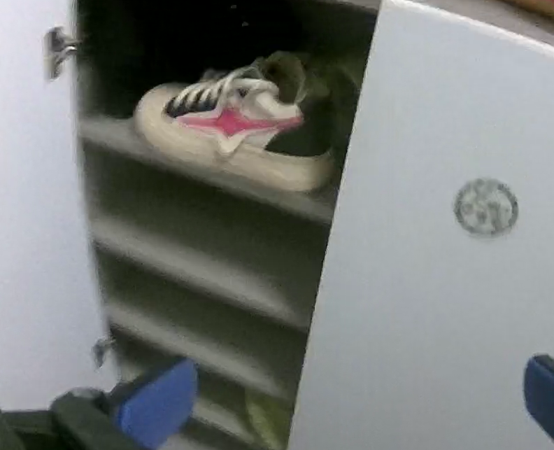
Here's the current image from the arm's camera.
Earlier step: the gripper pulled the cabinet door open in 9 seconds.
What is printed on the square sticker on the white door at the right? The sticker is round, not square.
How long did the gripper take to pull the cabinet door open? It took the gripper 9 seconds to pull the cabinet door open.
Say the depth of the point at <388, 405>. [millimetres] Around 624 millimetres
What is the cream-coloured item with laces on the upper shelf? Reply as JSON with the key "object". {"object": "sneaker"}
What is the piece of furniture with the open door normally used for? It is normally used for storing things such as shoes on its shelves.
